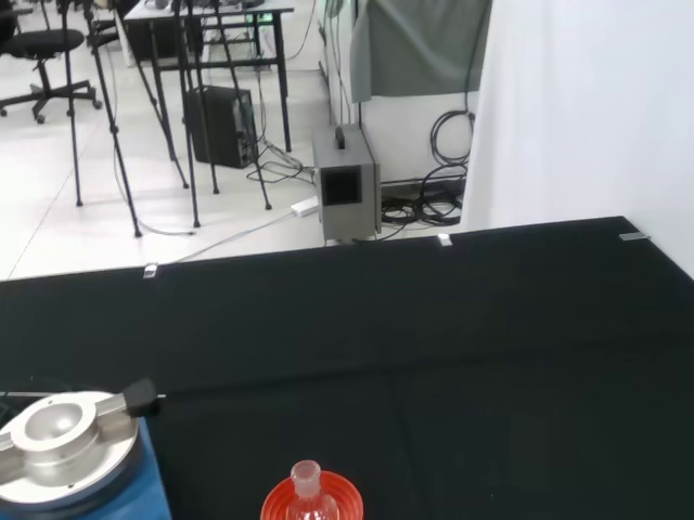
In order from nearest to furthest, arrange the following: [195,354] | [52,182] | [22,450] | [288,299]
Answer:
[22,450]
[195,354]
[288,299]
[52,182]

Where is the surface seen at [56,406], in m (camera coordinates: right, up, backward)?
(-0.288, -0.144, -0.658)

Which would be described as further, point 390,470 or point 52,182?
point 52,182

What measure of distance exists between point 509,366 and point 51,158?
3.291 metres

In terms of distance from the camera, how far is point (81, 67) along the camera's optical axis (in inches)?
185.44

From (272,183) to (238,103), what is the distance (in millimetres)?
403

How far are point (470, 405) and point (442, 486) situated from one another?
127mm

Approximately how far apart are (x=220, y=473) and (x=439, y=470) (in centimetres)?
23.5

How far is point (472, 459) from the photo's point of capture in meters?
0.722

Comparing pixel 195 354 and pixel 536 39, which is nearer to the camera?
pixel 195 354

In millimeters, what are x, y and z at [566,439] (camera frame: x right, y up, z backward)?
(241, -199, -743)

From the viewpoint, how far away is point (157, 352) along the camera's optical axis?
2.968 ft

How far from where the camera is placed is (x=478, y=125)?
1.936 meters

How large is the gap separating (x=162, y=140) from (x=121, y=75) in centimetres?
150.2

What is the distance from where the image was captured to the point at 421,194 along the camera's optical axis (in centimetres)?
283.0

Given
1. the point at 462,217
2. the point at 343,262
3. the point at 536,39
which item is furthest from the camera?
the point at 462,217

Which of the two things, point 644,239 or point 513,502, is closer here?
point 513,502

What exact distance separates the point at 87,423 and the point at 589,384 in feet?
1.880

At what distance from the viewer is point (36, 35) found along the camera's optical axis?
3635 millimetres

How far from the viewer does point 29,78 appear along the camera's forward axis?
14.952 ft

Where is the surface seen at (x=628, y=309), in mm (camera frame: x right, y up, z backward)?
(397, -69, -953)

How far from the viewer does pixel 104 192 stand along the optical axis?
123.97 inches

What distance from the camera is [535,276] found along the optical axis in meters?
1.036
